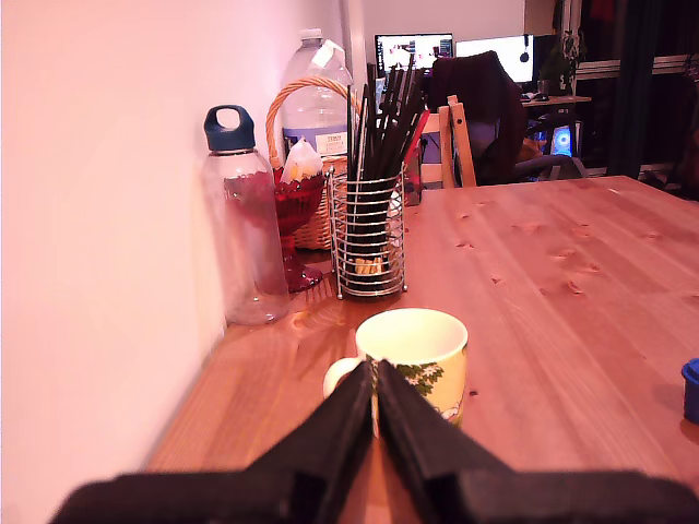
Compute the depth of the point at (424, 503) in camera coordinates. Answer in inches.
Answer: Around 2.8 in.
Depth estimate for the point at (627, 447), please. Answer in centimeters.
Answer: The depth is 35.7 cm.
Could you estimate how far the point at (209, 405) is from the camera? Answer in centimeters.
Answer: I'd say 44.5 cm.
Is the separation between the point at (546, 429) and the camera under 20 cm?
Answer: no
